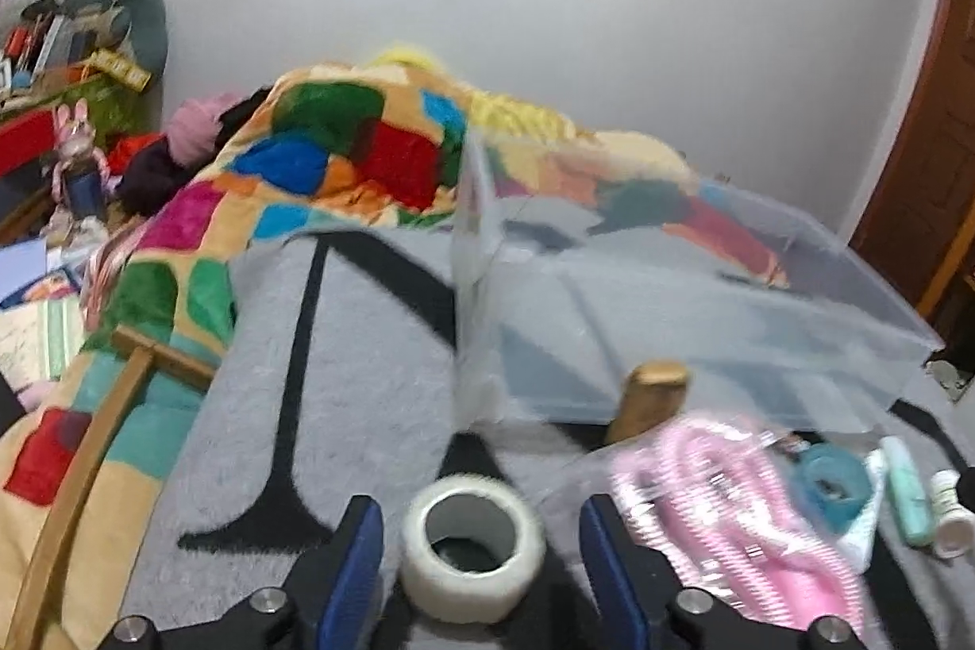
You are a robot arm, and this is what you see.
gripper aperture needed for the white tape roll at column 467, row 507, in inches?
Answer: 1.4 in.
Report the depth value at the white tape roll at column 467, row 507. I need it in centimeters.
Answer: 13.6 cm.
